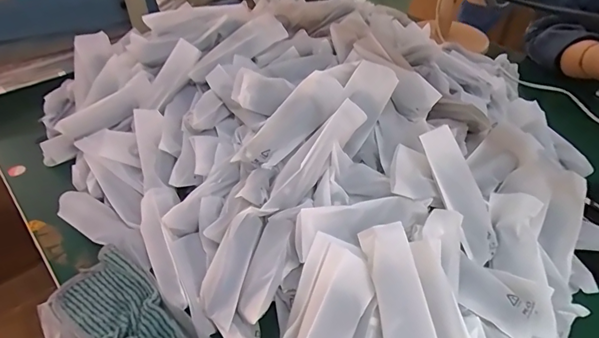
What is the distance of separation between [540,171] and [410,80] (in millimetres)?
190

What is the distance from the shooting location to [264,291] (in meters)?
0.395

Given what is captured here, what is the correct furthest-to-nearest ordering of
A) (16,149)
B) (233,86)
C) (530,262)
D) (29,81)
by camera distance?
(29,81) → (16,149) → (233,86) → (530,262)

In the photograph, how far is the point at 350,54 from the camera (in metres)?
0.564

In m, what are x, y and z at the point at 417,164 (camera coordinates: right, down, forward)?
(0.132, -0.005, 0.445)

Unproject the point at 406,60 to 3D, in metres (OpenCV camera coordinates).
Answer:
(0.159, -0.161, 0.592)

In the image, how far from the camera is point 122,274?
46.5cm

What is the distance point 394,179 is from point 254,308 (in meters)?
0.199

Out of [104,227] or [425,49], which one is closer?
[104,227]

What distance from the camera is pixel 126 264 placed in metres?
0.464

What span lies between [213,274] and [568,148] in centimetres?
56.0

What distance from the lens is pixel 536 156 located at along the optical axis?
0.492 meters

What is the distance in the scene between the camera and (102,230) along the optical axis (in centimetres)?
50.6

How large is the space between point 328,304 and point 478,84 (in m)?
0.447

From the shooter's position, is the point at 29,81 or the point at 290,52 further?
the point at 29,81

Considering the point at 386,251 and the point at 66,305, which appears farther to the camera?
the point at 66,305

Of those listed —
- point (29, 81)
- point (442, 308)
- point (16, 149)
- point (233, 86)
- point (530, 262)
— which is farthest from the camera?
point (29, 81)

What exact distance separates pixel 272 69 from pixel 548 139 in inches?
17.53

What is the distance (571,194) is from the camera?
0.467 m

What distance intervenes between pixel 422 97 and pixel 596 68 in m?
0.449

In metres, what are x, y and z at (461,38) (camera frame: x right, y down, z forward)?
(0.379, -0.304, 0.930)

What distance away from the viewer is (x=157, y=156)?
1.678 ft

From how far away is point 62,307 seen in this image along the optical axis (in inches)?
17.34
